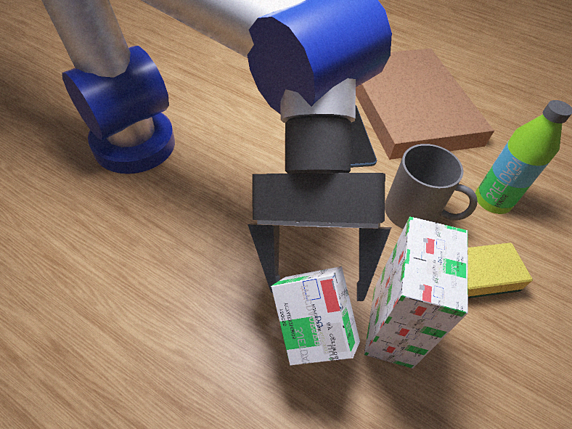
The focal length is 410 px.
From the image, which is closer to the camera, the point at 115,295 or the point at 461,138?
the point at 115,295

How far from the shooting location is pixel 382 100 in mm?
748

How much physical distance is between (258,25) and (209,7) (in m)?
0.06

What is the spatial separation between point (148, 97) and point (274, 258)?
1.053 ft

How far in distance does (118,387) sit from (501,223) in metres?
0.58

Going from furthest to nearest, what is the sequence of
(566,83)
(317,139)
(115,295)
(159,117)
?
(566,83)
(159,117)
(115,295)
(317,139)

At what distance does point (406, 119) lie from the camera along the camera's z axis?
2.360 feet

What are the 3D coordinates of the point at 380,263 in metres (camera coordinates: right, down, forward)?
(0.134, 0.070, 0.587)

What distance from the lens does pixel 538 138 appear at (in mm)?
543

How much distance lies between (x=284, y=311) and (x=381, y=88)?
0.51 m

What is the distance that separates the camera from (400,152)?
0.70 m

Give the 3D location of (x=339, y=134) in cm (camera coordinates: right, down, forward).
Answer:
(5.2, -7.8, 40.4)

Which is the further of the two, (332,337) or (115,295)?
(115,295)

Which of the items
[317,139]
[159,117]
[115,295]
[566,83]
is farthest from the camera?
[566,83]

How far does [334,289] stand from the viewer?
412 mm

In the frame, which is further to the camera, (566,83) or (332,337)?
(566,83)

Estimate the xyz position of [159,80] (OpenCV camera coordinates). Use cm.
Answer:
(-18.3, -19.3, 59.6)

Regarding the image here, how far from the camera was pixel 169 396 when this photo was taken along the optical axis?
0.47 metres

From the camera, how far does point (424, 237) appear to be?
0.41m

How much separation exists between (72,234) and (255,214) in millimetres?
313

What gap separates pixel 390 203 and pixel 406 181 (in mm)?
64

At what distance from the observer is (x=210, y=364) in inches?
19.31

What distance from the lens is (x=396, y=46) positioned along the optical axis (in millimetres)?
928
